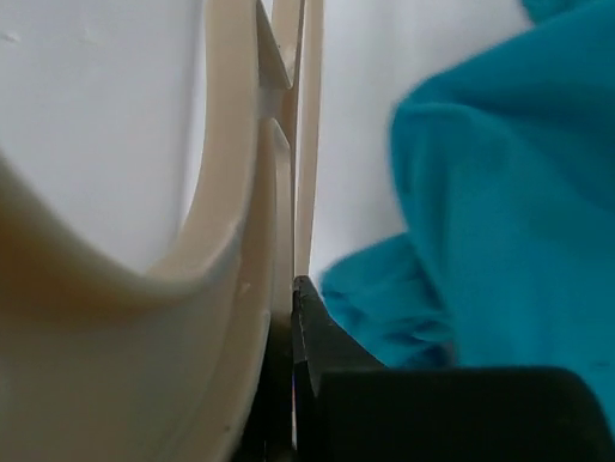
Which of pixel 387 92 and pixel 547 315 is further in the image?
pixel 387 92

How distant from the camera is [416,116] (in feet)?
0.775

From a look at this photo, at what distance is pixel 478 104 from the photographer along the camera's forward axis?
0.211m

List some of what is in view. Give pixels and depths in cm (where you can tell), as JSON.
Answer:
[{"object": "hanger", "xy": [96, 352]}, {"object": "t-shirt", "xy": [539, 196], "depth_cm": 18.3}]

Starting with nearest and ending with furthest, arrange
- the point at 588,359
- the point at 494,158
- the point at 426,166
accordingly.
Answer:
the point at 588,359, the point at 494,158, the point at 426,166

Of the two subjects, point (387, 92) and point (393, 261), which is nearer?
point (393, 261)

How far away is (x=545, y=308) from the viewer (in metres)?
0.177

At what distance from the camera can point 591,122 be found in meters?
0.179

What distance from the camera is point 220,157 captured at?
3.83 inches

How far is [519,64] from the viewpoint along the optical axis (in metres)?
0.194

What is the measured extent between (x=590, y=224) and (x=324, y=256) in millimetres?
205

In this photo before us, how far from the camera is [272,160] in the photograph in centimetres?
11.3

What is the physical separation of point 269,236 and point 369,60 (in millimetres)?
224

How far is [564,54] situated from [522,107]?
0.080ft

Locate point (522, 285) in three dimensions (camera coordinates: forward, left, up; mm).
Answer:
(183, -83, -21)

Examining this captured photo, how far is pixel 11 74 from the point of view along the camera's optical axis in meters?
0.396

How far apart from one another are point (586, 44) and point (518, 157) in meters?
0.047

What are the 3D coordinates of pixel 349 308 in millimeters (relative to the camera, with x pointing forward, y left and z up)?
(289, -26, -47)
